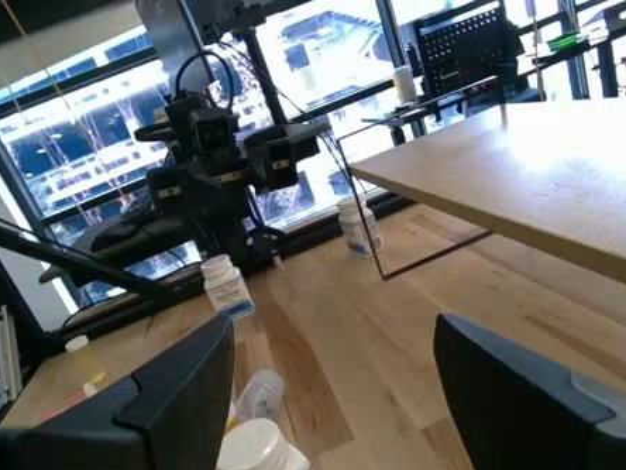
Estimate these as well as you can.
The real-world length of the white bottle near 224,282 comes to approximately 8.9 cm.
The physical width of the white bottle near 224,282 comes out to 4.8 cm.
